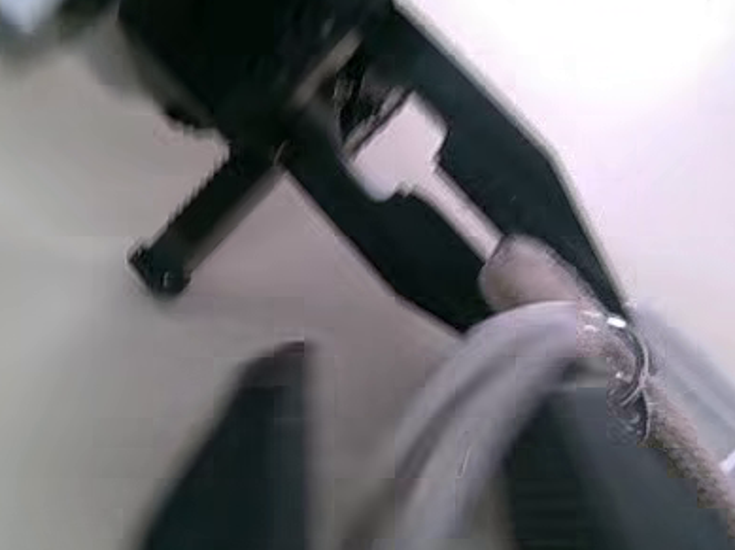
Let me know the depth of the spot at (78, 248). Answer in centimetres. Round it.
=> 16 cm.
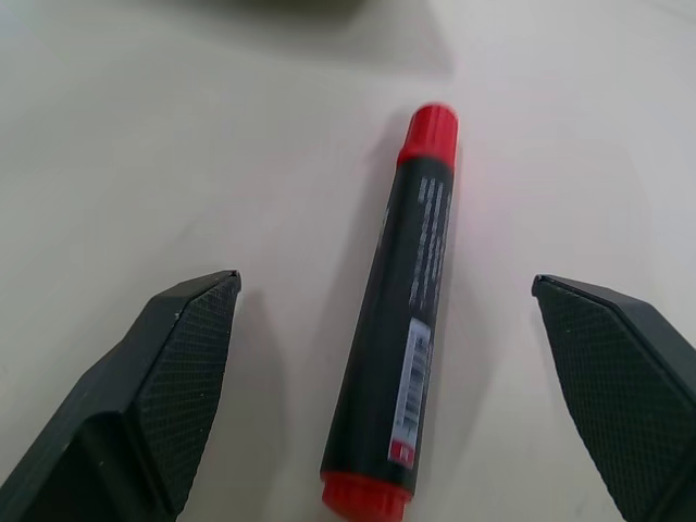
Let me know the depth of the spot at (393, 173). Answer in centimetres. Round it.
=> 14 cm.
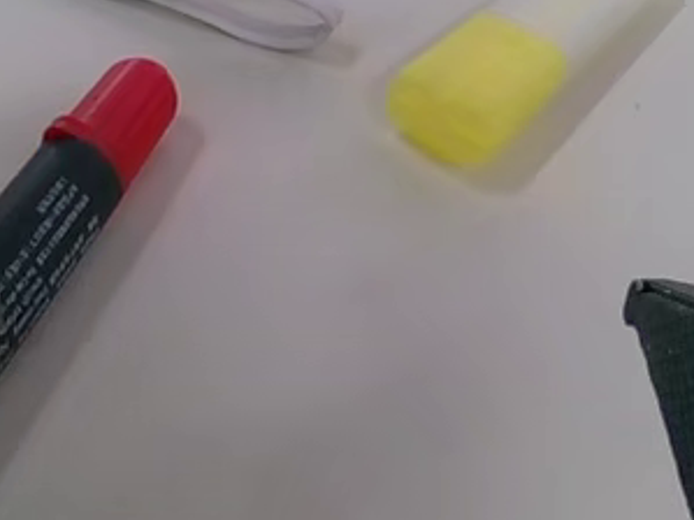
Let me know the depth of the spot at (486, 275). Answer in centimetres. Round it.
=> 18 cm.
